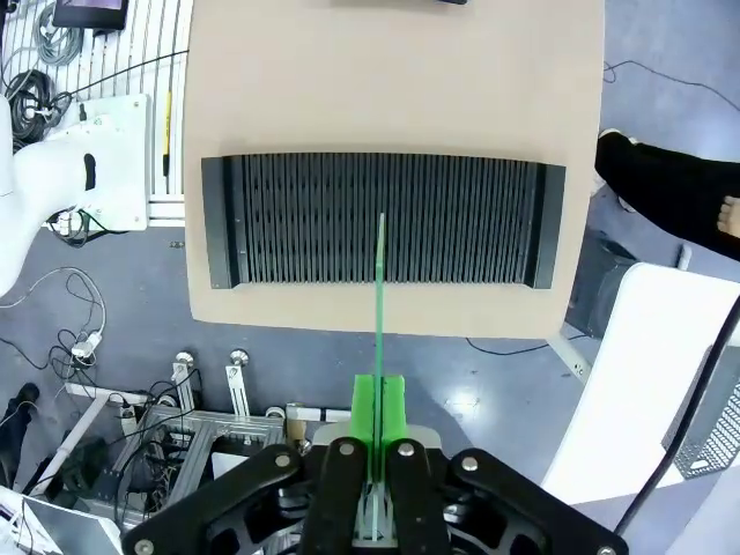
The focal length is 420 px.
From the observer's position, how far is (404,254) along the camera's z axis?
566mm

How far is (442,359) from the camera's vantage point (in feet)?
5.529

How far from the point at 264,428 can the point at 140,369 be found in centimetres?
63.0

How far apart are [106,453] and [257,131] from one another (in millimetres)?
2127

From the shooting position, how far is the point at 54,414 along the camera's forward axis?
1.707 meters

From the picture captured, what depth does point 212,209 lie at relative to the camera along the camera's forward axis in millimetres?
506

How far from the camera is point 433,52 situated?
1.604ft

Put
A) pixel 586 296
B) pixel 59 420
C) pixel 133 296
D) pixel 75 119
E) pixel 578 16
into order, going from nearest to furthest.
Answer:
pixel 578 16, pixel 75 119, pixel 586 296, pixel 133 296, pixel 59 420

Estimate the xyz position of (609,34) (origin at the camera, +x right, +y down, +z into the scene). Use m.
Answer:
(0.949, -1.003, 1.212)

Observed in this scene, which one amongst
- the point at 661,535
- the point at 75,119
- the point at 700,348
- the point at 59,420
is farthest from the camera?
the point at 661,535

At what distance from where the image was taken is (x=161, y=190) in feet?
2.169

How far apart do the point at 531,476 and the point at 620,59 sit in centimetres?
207.8

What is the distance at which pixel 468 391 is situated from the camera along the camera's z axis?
1747mm

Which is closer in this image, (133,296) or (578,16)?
(578,16)

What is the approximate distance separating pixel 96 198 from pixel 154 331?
3.707 feet

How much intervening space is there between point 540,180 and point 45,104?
871 mm

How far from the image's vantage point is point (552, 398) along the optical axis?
70.73 inches

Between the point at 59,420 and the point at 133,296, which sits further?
the point at 59,420

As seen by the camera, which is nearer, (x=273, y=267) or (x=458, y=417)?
(x=273, y=267)

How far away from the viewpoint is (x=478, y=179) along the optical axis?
0.531 m

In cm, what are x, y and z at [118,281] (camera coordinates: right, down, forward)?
(-103.5, -2.7, 149.0)

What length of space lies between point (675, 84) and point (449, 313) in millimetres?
1654

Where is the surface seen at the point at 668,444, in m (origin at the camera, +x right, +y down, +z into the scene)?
(0.730, 0.381, 0.768)
